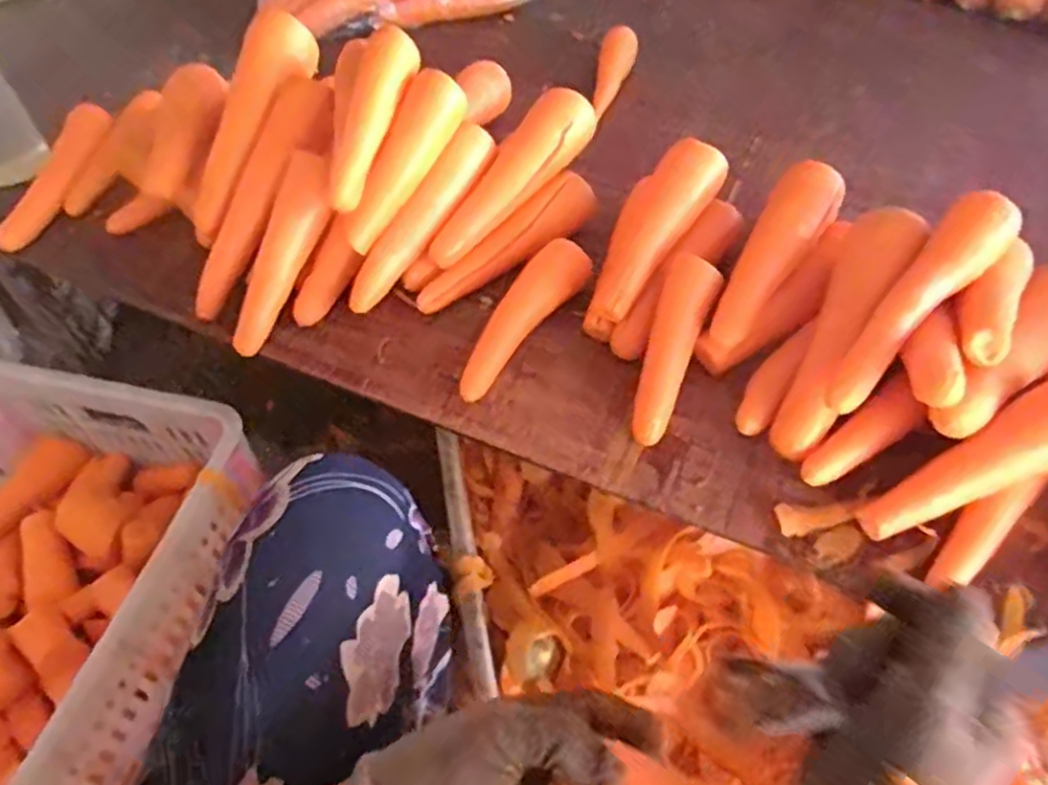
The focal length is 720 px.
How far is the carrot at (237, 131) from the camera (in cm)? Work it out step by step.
Endpoints: (307, 27), (192, 220)
Physical size ≈ 20.4 cm
Size in the image = √((307 − 192)² + (220 − 27)²) = 225 px
Distance from the camera = focal length × physical size ÷ size in the image = 720 × 20.4 ÷ 225 = 65.3 cm
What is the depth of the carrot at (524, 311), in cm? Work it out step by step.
Endpoints: (583, 251), (458, 390)
Physical size ≈ 15.2 cm
Size in the image = √((583 − 458)² + (390 − 251)²) = 187 px
Distance from the camera = focal length × physical size ÷ size in the image = 720 × 15.2 ÷ 187 = 58.5 cm
